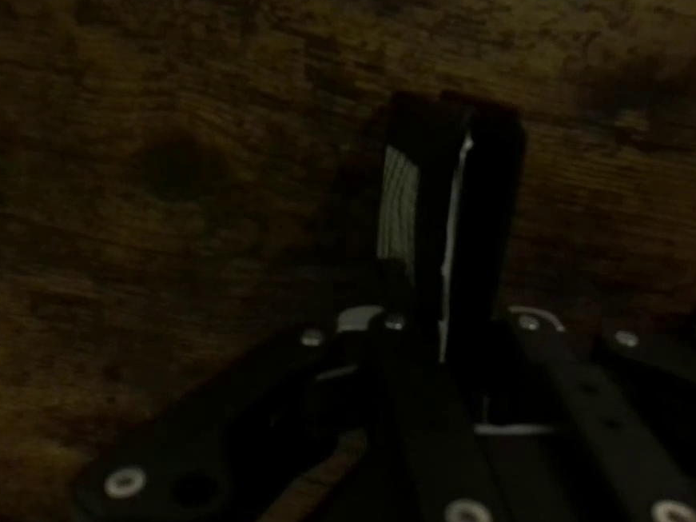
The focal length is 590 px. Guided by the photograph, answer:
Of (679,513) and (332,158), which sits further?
(332,158)

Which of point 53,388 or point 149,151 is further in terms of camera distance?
point 53,388

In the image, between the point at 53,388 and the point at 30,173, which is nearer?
the point at 30,173

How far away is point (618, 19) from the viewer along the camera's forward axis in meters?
0.201

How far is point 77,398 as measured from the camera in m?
0.235

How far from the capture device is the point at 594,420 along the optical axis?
9.1cm

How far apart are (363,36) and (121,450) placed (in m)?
0.159

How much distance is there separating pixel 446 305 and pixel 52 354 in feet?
0.561

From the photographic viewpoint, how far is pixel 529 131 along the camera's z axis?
21.0 cm

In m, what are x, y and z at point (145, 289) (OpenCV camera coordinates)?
(-0.078, 0.011, 0.223)

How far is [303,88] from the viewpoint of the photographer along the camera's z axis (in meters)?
0.204

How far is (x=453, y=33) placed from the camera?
0.658 ft

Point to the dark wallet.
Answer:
[431, 195]

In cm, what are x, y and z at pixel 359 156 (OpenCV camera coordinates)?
(0.4, -3.8, 21.1)

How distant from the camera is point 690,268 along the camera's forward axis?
0.226 meters

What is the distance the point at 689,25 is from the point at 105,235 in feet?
0.717

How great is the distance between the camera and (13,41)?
19.8 centimetres

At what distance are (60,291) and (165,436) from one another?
0.156 m
